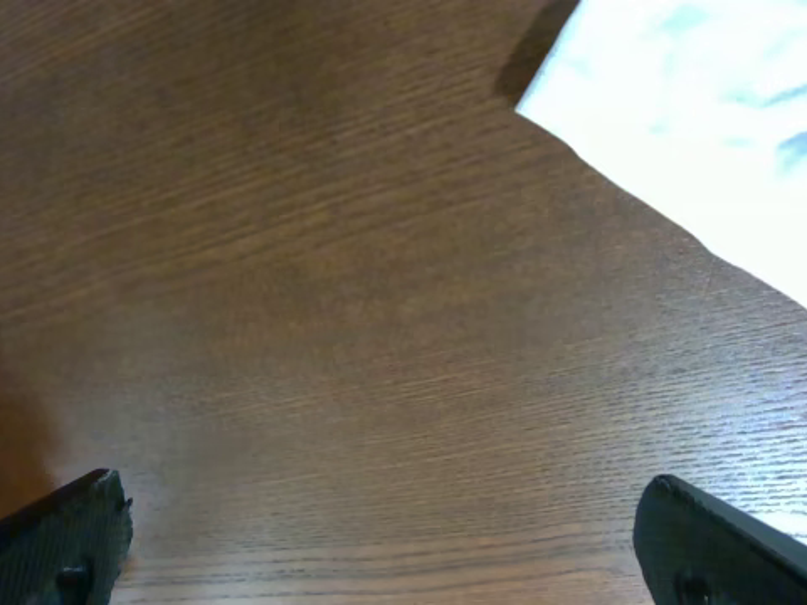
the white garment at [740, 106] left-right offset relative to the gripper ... 4 inches right
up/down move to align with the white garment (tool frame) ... 2 inches up
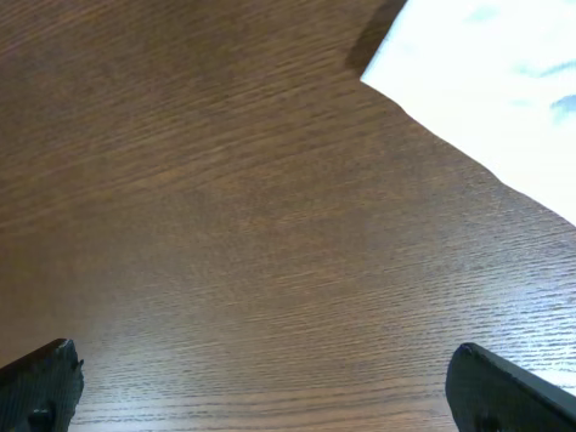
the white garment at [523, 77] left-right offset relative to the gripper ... 4 inches right
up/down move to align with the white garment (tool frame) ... 2 inches up
